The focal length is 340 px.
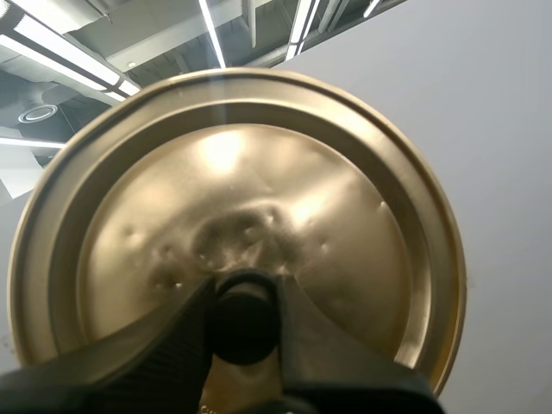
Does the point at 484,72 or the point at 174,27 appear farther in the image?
the point at 174,27

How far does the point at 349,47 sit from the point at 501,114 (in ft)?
0.636

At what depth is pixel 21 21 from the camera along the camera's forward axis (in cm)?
104.4

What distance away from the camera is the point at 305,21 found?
1.837m

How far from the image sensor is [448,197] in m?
0.393

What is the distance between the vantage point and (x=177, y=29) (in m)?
2.458

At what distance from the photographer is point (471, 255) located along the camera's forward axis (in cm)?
40.1

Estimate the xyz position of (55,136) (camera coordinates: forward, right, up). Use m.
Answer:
(2.264, -1.525, 0.445)

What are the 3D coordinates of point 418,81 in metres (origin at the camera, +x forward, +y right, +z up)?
(0.378, 0.157, 0.137)

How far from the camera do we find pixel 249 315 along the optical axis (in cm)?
11.1

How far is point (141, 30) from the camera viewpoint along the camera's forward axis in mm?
2289

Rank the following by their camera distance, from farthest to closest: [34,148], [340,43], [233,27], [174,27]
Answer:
[233,27], [174,27], [34,148], [340,43]

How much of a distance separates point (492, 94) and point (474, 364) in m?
0.333

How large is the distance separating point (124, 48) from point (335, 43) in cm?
255.6

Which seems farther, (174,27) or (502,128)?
(174,27)

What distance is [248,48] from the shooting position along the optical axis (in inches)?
113.01

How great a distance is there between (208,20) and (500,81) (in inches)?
99.53
